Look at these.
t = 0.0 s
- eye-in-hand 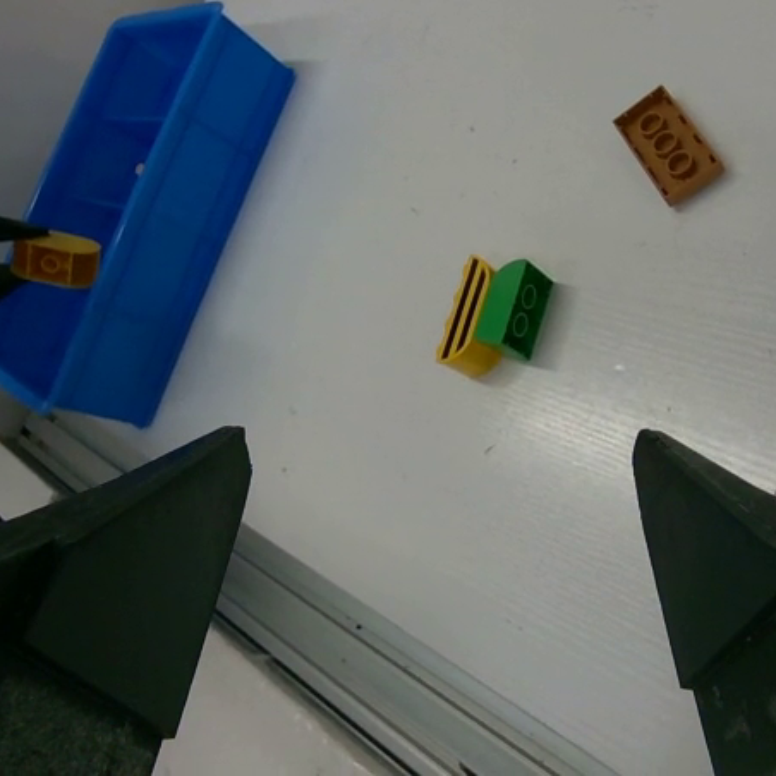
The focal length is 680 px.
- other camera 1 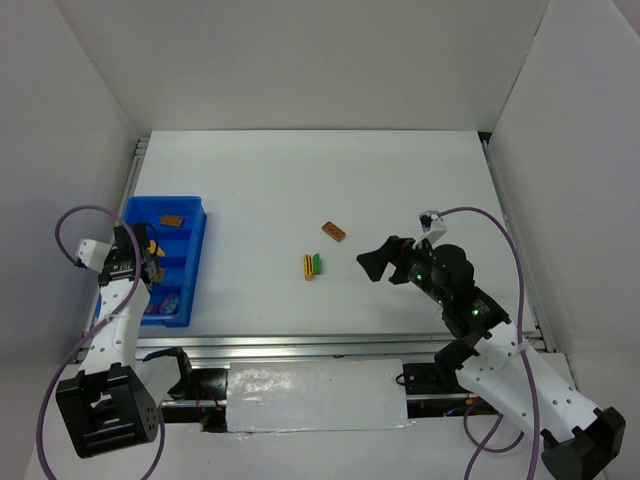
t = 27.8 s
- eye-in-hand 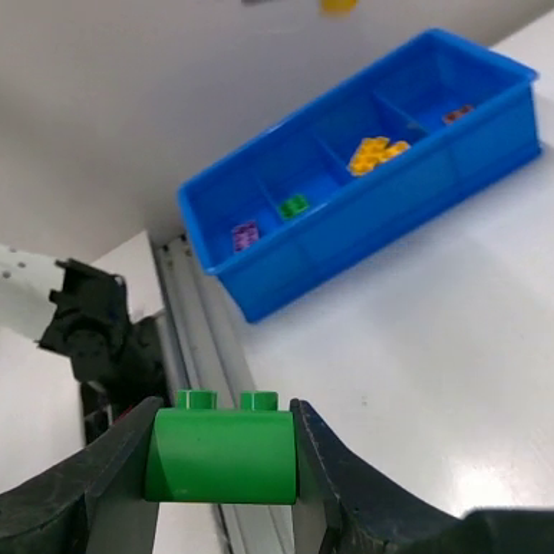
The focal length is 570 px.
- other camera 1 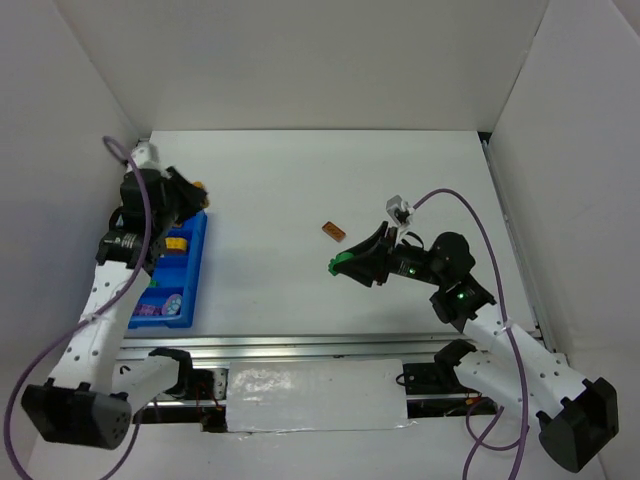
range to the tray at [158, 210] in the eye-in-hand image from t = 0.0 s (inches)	20
